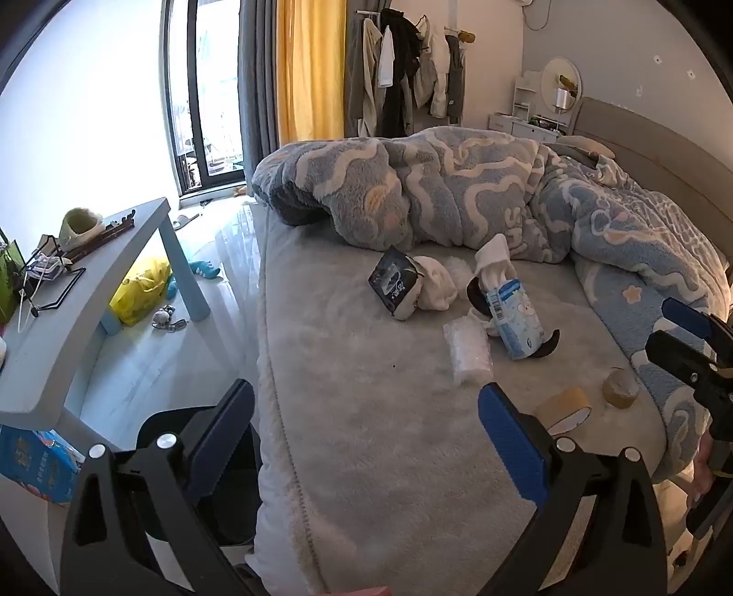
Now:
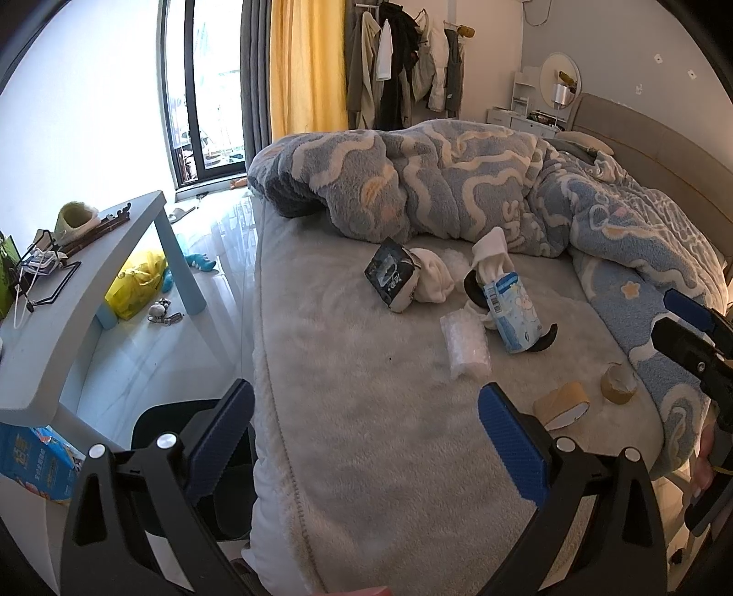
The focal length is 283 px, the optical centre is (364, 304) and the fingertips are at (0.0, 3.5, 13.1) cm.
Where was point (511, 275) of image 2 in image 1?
[513, 282]
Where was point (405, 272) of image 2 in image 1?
[409, 280]
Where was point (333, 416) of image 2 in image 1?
[336, 421]
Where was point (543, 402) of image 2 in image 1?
[545, 407]
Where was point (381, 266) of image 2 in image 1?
[385, 274]
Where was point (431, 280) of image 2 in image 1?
[434, 288]
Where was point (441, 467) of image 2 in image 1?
[443, 471]
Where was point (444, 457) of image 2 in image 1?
[446, 461]
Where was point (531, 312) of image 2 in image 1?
[533, 318]
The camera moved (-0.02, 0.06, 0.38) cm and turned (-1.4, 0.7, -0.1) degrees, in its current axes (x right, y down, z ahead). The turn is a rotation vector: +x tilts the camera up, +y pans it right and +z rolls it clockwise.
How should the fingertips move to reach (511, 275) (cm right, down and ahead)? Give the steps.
Same point in image 1: (513, 282)
Lens distortion: too large to triangulate
Estimated depth ~ 26.3 cm
Right of the camera ~ 15.2 cm
Down from the camera ~ -2.9 cm
Offset = (right, down, depth) - fingertips = (15.2, -2.9, 26.3) - (0.0, 3.5, 13.1) = (15.2, -6.4, 13.2) cm
If I closed now, would that point be between the fingertips? no
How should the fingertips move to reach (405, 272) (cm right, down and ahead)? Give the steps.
Same point in image 1: (409, 280)
Lens distortion: small
Without the rotation = (409, 280) rotated by (1.4, -0.7, 0.1) degrees = (406, 273)
Shift in x = 406 - 405 = 1 px, too small to triangulate
Estimated depth ~ 26.2 cm
Right of the camera = (x - centre x) * depth / focal length = (405 - 364) * 26.2 / 283 = 3.8 cm
Down from the camera = (y - centre y) * depth / focal length = (272 - 304) * 26.2 / 283 = -3.0 cm
Offset = (right, down, depth) - fingertips = (3.8, -3.0, 26.2) - (0.0, 3.5, 13.1) = (3.8, -6.5, 13.1) cm
If I closed now, would that point be between the fingertips? no
